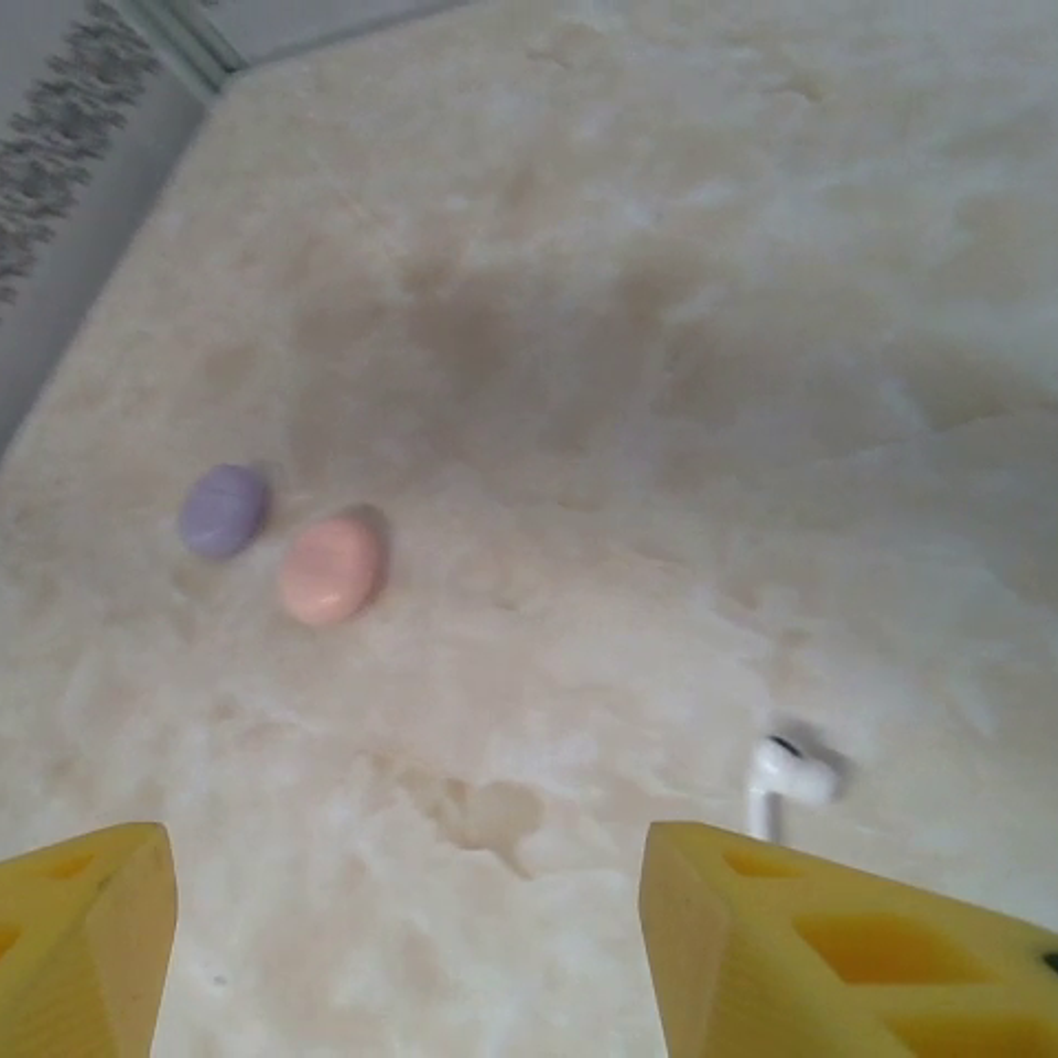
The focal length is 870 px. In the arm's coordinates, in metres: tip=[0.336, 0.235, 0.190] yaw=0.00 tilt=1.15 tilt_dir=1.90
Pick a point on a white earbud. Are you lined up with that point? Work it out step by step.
White earbud: at (785, 776)
Where the gripper would land if lowered straight down: (821, 1004)
Error right in the image ≈ 0.008 m (as if seen from straight overhead; perspective puts the point's pixel left of the landing spot)
Error up in the image ≈ 0.053 m
Image right, in the arm's axes = (cos(yaw), sin(yaw)) = (cos(0.00), sin(0.00)) = (1.000, 0.000)
Image up, in the arm's axes = (-sin(yaw), cos(yaw)) = (0.000, 1.000)
Move = error right × image right + error up × image up = 0.008 × (1.000, 0.000) + 0.053 × (0.000, 1.000) = (0.008, 0.053) m
Goal = tip + move = (0.336, 0.235) + (0.008, 0.053) = (0.344, 0.288) m
Distance to move = √(0.008² + 0.053²) = 0.054 m
Lined up (within 0.02 m)? 0.054 ≥ 0.02, so no
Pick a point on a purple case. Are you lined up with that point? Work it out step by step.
Purple case: at (223, 510)
Where the gripper would land if lowered straight down: (821, 1004)
Error right in the image ≈ -0.213 m
Error up in the image ≈ 0.225 m
Image right, in the arm's axes = (cos(yaw), sin(yaw)) = (cos(0.00), sin(0.00)) = (1.000, 0.000)
Image up, in the arm's axes = (-sin(yaw), cos(yaw)) = (0.000, 1.000)
Move = error right × image right + error up × image up = -0.213 × (1.000, 0.000) + 0.225 × (0.000, 1.000) = (-0.213, 0.225) m
Goal = tip + move = (0.336, 0.235) + (-0.213, 0.225) = (0.123, 0.460) m
Distance to move = √((-0.213)² + 0.225²) = 0.310 m
Lined up (within 0.02 m)? 0.310 ≥ 0.02, so no
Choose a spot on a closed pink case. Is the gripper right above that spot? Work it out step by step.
Closed pink case: at (331, 569)
Where the gripper would land if lowered straight down: (821, 1004)
Error right in the image ≈ -0.145 m
Error up in the image ≈ 0.167 m
Image right, in the arm's axes = (cos(yaw), sin(yaw)) = (cos(0.00), sin(0.00)) = (1.000, 0.000)
Image up, in the arm's axes = (-sin(yaw), cos(yaw)) = (0.000, 1.000)
Move = error right × image right + error up × image up = -0.145 × (1.000, 0.000) + 0.167 × (0.000, 1.000) = (-0.145, 0.167) m
Goal = tip + move = (0.336, 0.235) + (-0.145, 0.167) = (0.191, 0.402) m
Distance to move = √((-0.145)² + 0.167²) = 0.221 m
Lined up (within 0.02 m)? 0.221 ≥ 0.02, so no
